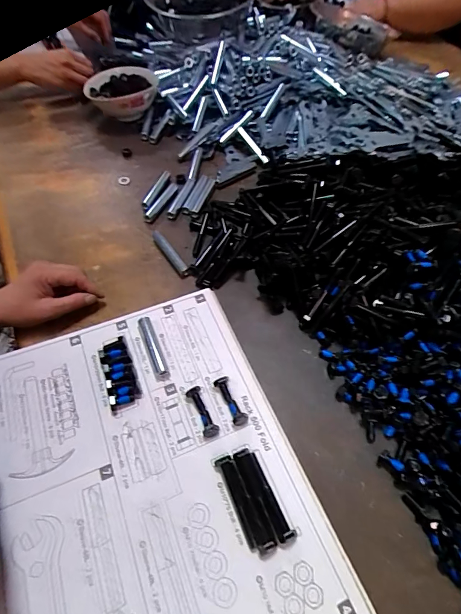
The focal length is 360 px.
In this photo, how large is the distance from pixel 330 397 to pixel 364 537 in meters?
0.143

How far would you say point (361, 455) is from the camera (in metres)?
0.406

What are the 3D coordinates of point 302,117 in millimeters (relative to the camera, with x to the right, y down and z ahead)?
(139, -367, 695)

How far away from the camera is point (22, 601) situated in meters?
0.292

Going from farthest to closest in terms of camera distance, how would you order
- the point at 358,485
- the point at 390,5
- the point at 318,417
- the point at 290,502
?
the point at 390,5 > the point at 318,417 > the point at 358,485 > the point at 290,502

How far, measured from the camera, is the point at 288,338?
0.481 m

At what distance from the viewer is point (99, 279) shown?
521 mm

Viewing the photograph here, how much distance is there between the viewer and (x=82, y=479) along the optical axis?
1.130 feet

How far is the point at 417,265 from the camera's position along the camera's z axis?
44.2cm

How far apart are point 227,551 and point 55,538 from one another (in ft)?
0.499

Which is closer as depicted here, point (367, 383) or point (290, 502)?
point (290, 502)

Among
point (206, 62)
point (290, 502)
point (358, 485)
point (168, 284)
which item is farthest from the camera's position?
point (206, 62)

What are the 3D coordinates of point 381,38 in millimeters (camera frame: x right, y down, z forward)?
(374, -666, 893)

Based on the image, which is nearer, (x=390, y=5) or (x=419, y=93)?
(x=419, y=93)

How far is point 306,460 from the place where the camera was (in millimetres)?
393

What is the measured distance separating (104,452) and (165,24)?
843 millimetres

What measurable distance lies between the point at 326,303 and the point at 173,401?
0.235 metres

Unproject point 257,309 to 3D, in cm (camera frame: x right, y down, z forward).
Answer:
(3.8, 0.4, 50.3)

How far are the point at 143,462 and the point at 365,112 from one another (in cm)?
72.7

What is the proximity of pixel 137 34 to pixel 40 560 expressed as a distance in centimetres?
101.3

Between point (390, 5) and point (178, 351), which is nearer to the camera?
point (178, 351)

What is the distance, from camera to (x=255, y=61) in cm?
68.6

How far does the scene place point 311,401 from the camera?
1.416ft
